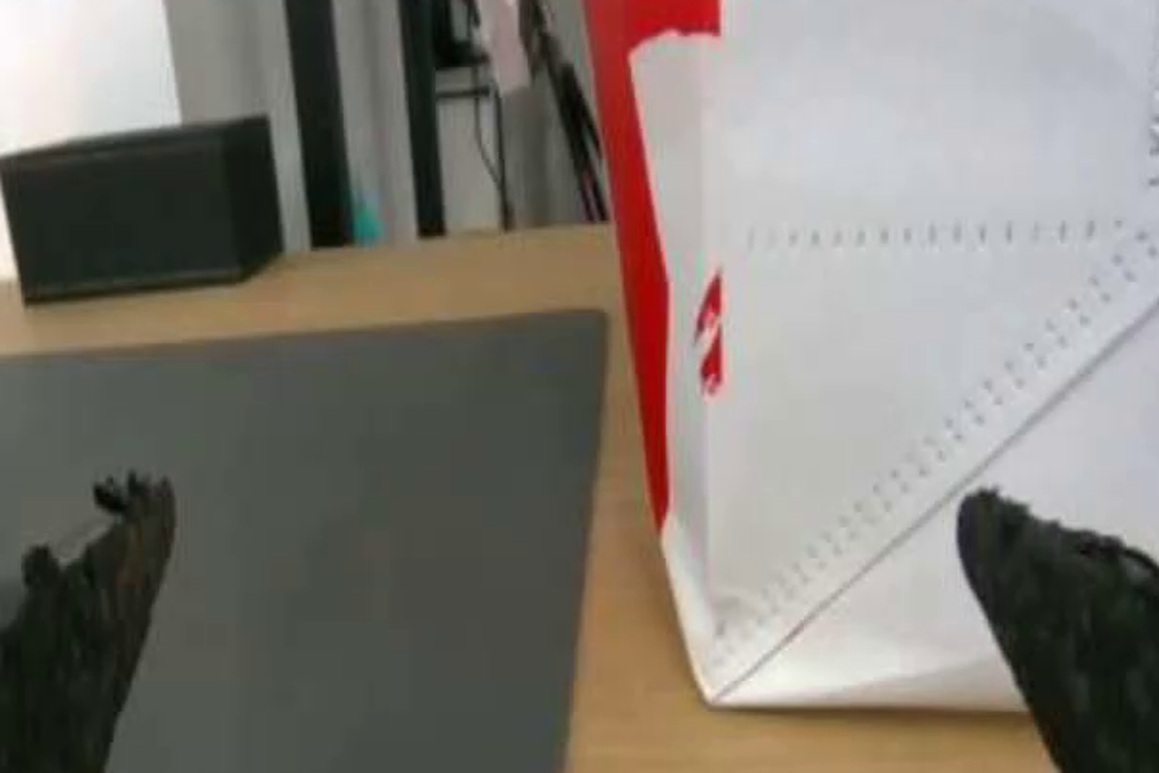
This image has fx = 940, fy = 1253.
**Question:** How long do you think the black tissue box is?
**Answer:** 22.6cm.

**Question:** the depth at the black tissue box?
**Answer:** 77.8cm.

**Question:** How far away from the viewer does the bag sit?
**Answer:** 19.9cm.

